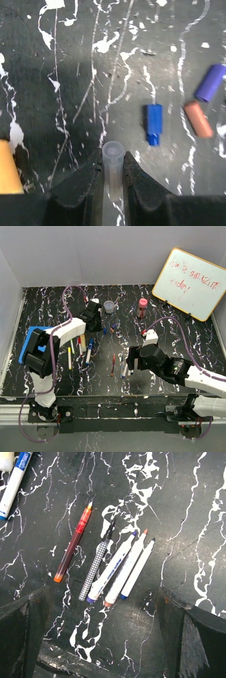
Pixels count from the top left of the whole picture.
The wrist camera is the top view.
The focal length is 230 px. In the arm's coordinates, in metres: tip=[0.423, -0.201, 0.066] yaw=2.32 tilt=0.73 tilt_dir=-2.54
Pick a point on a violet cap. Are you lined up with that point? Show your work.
Violet cap: at (210, 82)
Spot straight below the gripper: (107, 142)
Gap right in the image ≈ 0.081 m
Gap up in the image ≈ 0.049 m
Image right, in the arm's axes = (cos(yaw), sin(yaw)) = (cos(2.32), sin(2.32)) = (-0.681, 0.732)
Image up, in the arm's axes = (-sin(yaw), cos(yaw)) = (-0.732, -0.681)
Move = gap right × image right + gap up × image up = 0.081 × (-0.681, 0.732) + 0.049 × (-0.732, -0.681) = (-0.091, 0.026) m
Target = tip + move = (0.423, -0.201) + (-0.091, 0.026) = (0.332, -0.175) m
Distance to move = √((-0.091)² + 0.026²) = 0.095 m
Lined up (within 0.02 m)? 0.095 ≥ 0.02, so no
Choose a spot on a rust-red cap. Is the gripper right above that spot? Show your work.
Rust-red cap: at (198, 119)
Spot straight below the gripper: (107, 142)
Gap right in the image ≈ 0.073 m
Gap up in the image ≈ 0.020 m
Image right, in the arm's axes = (cos(yaw), sin(yaw)) = (cos(2.32), sin(2.32)) = (-0.681, 0.732)
Image up, in the arm's axes = (-sin(yaw), cos(yaw)) = (-0.732, -0.681)
Move = gap right × image right + gap up × image up = 0.073 × (-0.681, 0.732) + 0.020 × (-0.732, -0.681) = (-0.064, 0.040) m
Target = tip + move = (0.423, -0.201) + (-0.064, 0.040) = (0.359, -0.161) m
Distance to move = √((-0.064)² + 0.040²) = 0.075 m
Lined up (within 0.02 m)? 0.075 ≥ 0.02, so no
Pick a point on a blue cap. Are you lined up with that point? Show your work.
Blue cap: at (154, 123)
Spot straight below the gripper: (107, 142)
Gap right in the image ≈ 0.035 m
Gap up in the image ≈ 0.017 m
Image right, in the arm's axes = (cos(yaw), sin(yaw)) = (cos(2.32), sin(2.32)) = (-0.681, 0.732)
Image up, in the arm's axes = (-sin(yaw), cos(yaw)) = (-0.732, -0.681)
Move = gap right × image right + gap up × image up = 0.035 × (-0.681, 0.732) + 0.017 × (-0.732, -0.681) = (-0.036, 0.014) m
Target = tip + move = (0.423, -0.201) + (-0.036, 0.014) = (0.387, -0.187) m
Distance to move = √((-0.036)² + 0.014²) = 0.039 m
Lined up (within 0.02 m)? 0.039 ≥ 0.02, so no
